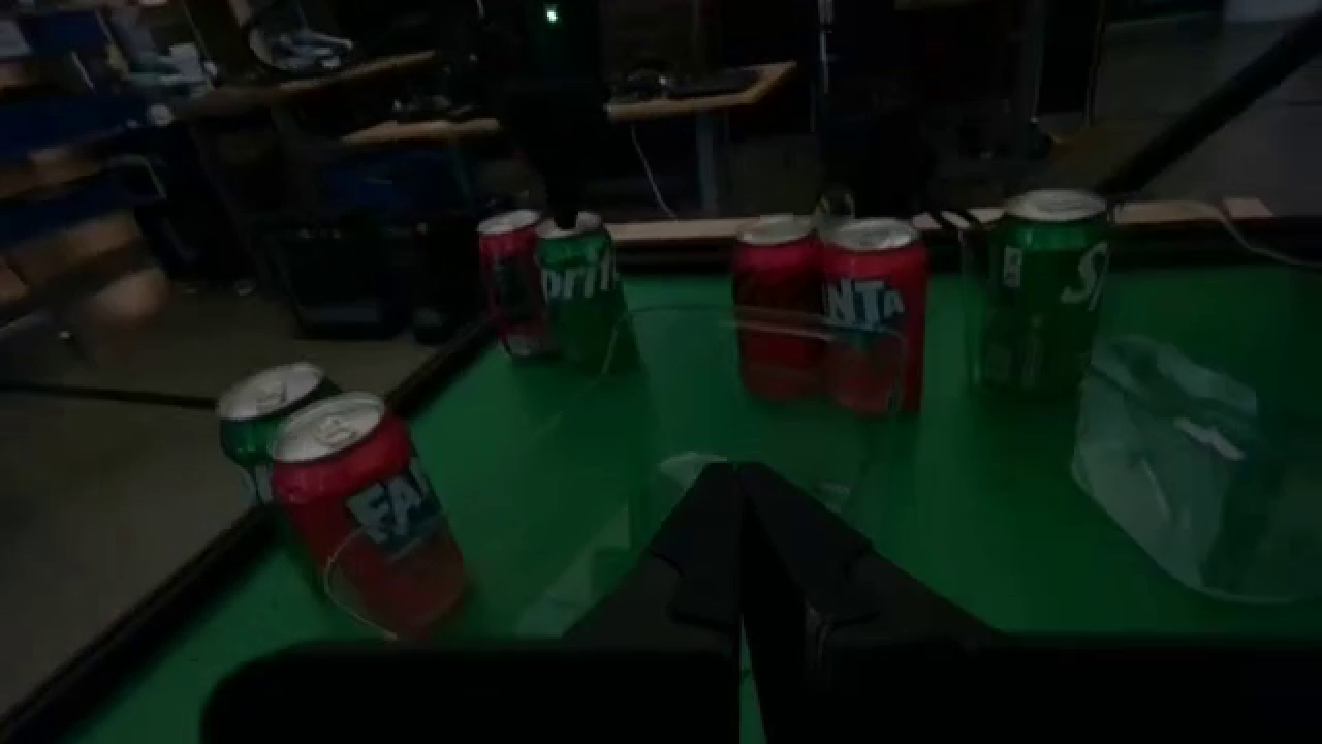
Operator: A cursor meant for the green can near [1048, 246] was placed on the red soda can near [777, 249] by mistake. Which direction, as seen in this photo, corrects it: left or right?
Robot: Right.
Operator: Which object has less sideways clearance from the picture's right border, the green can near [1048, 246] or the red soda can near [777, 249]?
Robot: The green can.
